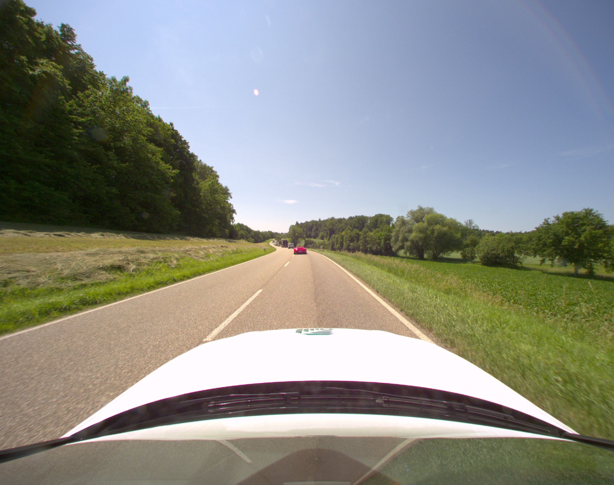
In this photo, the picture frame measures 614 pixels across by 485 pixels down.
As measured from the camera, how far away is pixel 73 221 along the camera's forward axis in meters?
20.5

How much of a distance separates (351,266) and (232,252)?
1823 centimetres

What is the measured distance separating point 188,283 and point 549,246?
81386mm

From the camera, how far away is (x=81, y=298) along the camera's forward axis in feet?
20.0

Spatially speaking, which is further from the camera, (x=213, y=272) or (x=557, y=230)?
(x=557, y=230)

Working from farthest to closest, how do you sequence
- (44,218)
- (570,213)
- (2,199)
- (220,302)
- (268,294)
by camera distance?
(570,213) > (44,218) > (2,199) > (268,294) > (220,302)

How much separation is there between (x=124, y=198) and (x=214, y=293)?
25.8 m

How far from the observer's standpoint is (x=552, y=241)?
5590cm

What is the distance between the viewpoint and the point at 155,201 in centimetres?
2910

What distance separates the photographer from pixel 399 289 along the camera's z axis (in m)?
6.56

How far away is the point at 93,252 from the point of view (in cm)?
1030

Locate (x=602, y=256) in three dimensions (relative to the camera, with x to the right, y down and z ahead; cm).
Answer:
(6610, 349, 5218)

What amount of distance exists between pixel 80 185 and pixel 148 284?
18.8 metres

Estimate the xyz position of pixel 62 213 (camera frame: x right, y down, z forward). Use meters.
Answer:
(-20.88, -2.25, 19.25)

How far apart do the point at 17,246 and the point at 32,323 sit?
692cm

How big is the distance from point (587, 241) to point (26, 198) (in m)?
90.4

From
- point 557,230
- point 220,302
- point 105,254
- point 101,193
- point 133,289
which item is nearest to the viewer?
point 220,302

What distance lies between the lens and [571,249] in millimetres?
56394

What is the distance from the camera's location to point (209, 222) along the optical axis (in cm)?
4840

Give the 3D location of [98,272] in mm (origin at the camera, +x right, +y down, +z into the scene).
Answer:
(-8478, 1230, 9171)

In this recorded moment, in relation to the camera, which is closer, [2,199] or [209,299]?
[209,299]

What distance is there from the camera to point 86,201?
22147 mm

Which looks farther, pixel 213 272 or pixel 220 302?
pixel 213 272
